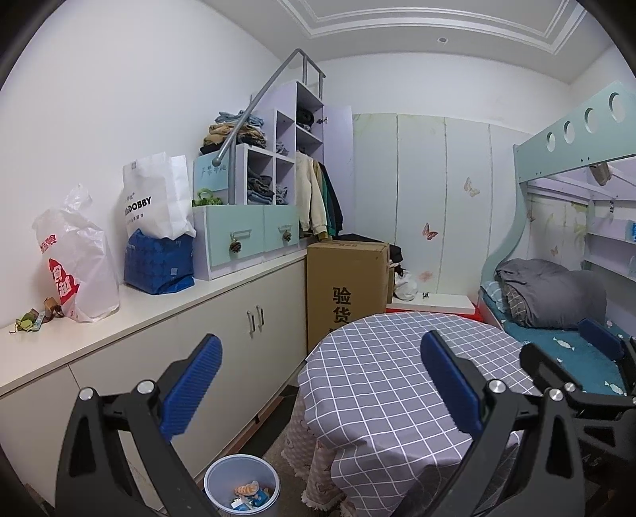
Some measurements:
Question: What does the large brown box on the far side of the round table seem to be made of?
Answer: Cardboard

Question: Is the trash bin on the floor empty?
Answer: No, there is some trash in it.

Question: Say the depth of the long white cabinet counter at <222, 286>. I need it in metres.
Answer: 0.84

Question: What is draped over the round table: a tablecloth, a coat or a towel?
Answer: Tablecloth

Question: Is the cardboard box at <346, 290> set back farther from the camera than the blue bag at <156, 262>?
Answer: Yes

